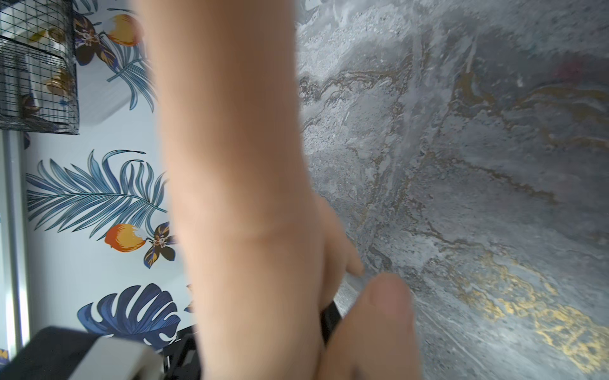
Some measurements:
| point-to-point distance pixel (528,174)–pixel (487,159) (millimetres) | 22 |
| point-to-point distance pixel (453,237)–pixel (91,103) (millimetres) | 766 |
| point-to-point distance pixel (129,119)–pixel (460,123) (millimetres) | 720 |
